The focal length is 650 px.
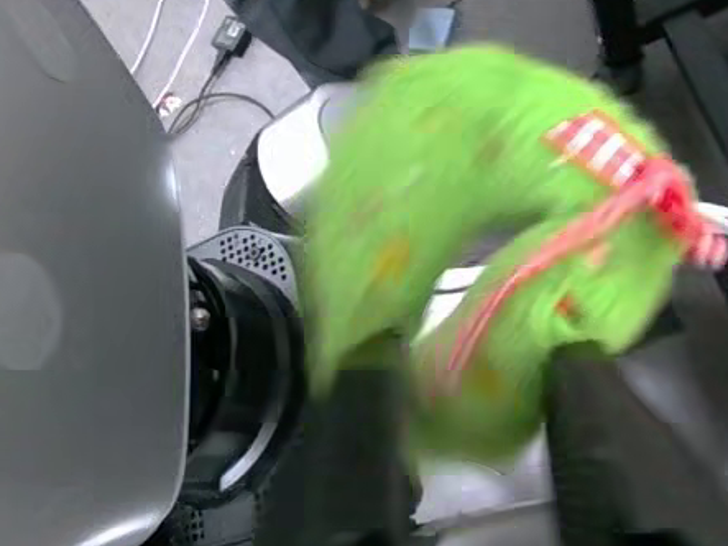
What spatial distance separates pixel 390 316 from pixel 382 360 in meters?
0.018

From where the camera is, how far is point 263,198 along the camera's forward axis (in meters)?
0.334

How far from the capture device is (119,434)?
14.2 centimetres

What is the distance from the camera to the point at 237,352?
0.209 metres

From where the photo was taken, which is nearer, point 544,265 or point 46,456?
point 544,265

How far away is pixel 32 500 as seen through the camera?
122mm

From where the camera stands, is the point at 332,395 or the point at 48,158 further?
the point at 48,158

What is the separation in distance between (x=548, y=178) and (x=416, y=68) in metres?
0.033

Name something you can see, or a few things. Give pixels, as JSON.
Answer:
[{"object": "small green ring", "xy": [475, 260]}]

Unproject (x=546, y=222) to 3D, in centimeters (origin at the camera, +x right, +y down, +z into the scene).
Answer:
(2.7, -0.7, 9.6)

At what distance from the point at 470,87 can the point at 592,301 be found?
0.042 meters

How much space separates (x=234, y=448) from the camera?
0.725ft

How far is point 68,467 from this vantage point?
130mm

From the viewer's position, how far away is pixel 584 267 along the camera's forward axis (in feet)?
0.302

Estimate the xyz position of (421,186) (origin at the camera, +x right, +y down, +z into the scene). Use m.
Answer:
(0.009, -0.014, 0.103)

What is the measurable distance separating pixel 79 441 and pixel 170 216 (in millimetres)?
63

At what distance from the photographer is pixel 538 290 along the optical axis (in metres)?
0.091

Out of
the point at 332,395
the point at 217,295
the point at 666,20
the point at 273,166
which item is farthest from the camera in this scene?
the point at 666,20
